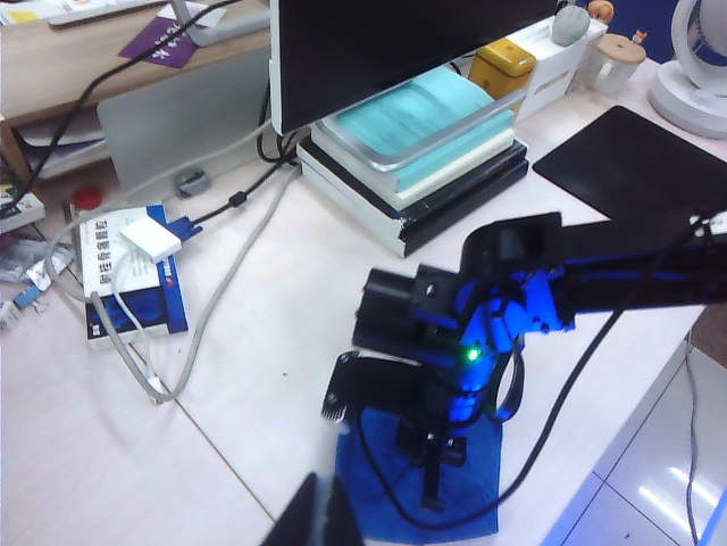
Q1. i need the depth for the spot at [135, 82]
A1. 63.9 centimeters

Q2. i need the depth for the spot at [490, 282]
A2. 31.1 centimeters

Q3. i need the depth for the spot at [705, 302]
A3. 28.4 centimeters

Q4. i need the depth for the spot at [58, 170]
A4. 62.8 centimeters

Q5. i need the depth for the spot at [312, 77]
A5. 51.2 centimeters

